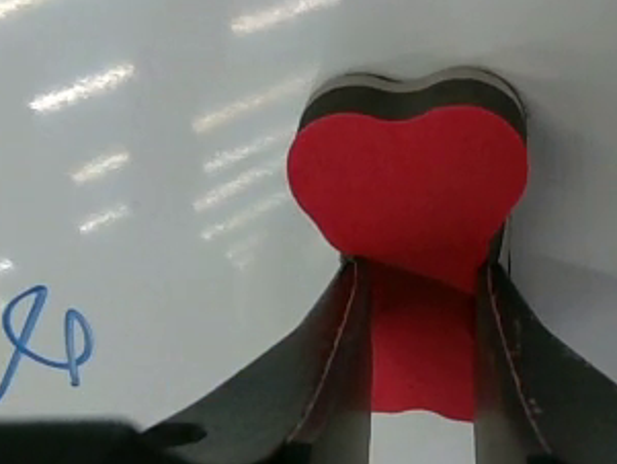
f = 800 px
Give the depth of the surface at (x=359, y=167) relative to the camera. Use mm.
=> 129 millimeters
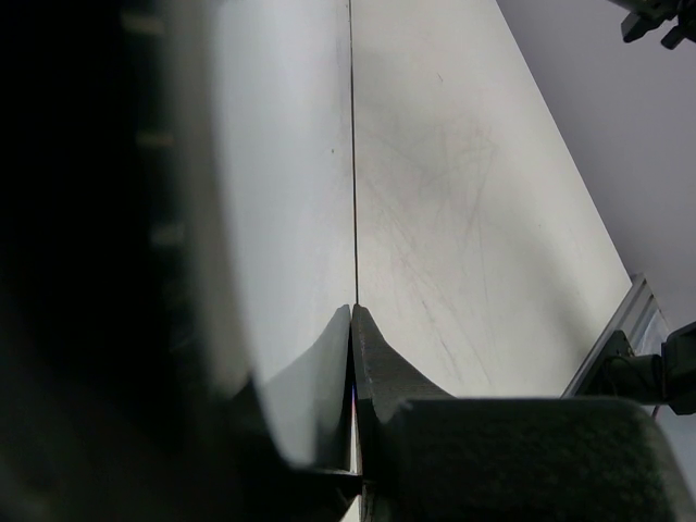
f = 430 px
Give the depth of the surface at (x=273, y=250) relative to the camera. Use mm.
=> 303 millimeters
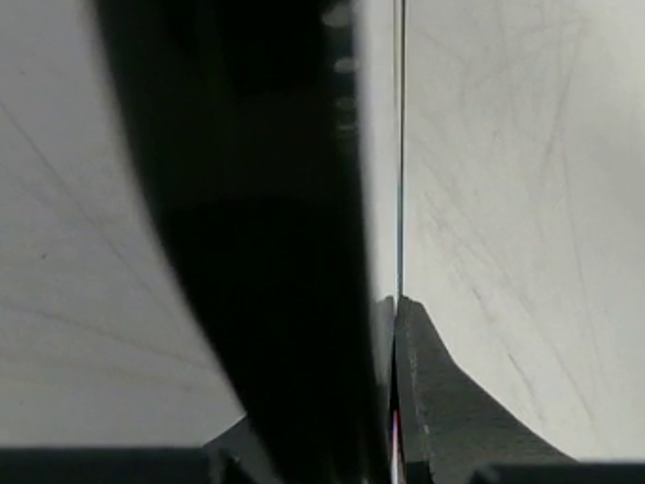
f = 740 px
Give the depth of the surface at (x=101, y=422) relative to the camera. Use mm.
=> 274 millimeters
